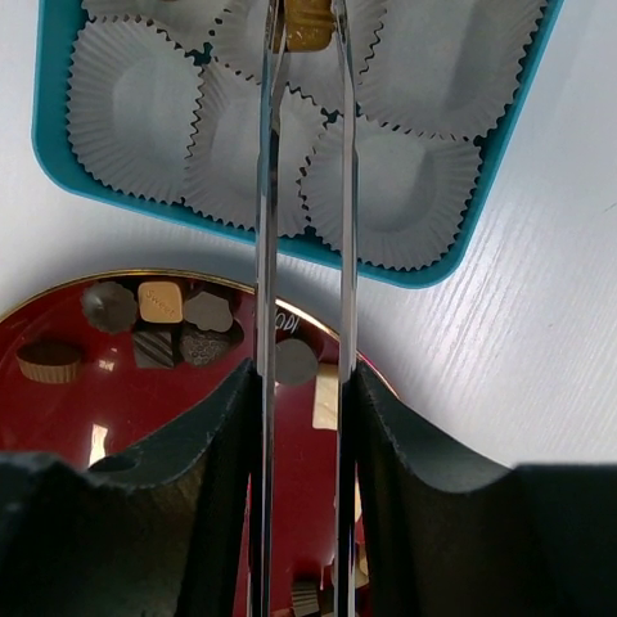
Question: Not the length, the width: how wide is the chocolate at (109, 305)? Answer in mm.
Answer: 28 mm

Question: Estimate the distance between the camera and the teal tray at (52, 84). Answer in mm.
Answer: 204 mm

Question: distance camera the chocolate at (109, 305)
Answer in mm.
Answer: 264 mm

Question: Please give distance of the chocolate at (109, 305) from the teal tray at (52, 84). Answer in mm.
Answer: 108 mm

